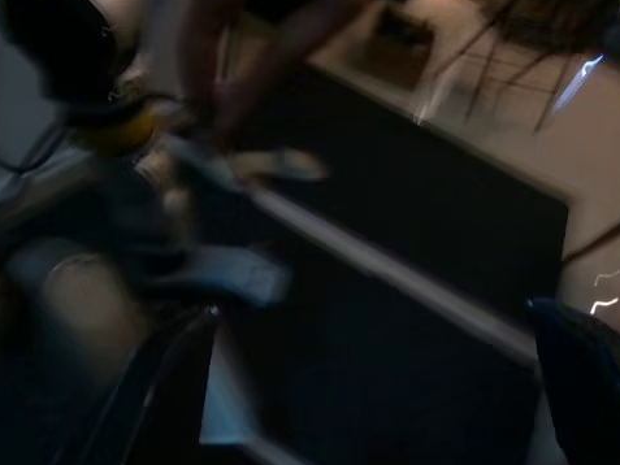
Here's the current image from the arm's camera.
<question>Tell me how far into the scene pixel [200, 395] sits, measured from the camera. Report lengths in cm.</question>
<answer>10.1</answer>
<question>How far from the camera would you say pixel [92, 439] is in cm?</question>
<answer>7.1</answer>
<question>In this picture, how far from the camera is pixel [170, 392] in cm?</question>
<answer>8.3</answer>
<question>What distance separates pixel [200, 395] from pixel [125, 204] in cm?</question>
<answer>34.7</answer>
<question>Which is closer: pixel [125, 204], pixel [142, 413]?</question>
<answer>pixel [142, 413]</answer>
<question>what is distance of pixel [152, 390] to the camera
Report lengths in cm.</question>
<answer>7.9</answer>
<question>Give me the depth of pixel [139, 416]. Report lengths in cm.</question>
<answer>7.4</answer>
